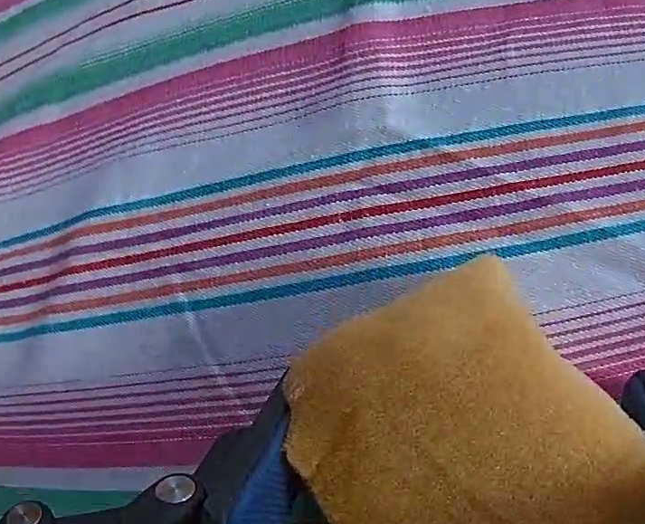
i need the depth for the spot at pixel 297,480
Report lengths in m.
roughly 0.105m

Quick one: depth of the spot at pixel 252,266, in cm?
roughly 14.0cm

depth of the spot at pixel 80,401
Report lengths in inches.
roughly 5.7in

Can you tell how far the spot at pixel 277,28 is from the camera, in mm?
roughly 154mm

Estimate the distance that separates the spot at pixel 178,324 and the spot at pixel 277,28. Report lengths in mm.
roughly 88mm

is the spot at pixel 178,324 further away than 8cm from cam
yes

